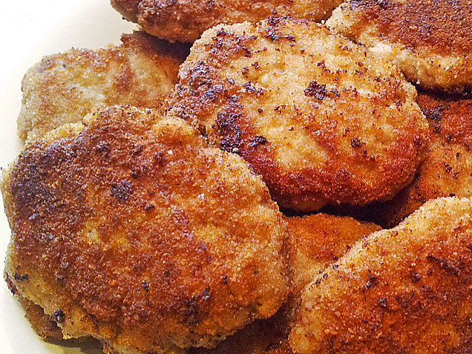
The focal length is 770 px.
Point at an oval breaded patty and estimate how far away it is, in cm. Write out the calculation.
Position in the image: (142, 236)
Opposite edges: (1, 185), (286, 287)
Size in pixels = sqrt((286 - 1)^2 + (287 - 185)^2) = 303 px
True size ≈ 10.2 cm
Depth = focal length * true size / size in pixels = 770 * 10.2 / 303 = 25.9 cm
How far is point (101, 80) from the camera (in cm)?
32.8
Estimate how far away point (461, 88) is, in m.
0.314
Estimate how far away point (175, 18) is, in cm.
32.3
